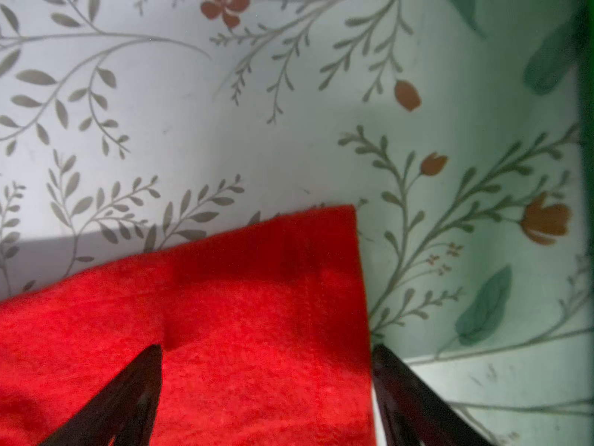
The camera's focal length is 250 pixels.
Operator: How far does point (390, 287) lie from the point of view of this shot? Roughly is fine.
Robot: 0.10m or so.
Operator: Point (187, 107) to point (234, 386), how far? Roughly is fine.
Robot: They're about 0.10m apart.
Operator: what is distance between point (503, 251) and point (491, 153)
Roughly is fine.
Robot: approx 0.03m
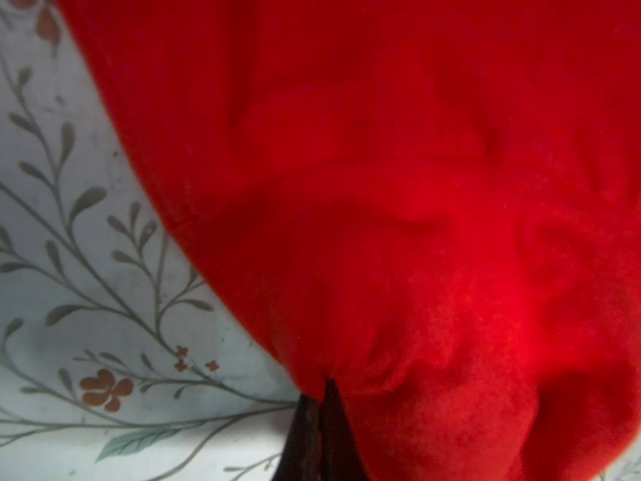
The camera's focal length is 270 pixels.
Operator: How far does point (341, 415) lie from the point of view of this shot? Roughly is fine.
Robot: 0.08m or so.
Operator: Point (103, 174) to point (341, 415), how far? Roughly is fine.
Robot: They're about 0.09m apart.
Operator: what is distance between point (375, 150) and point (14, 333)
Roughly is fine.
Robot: approx 0.12m
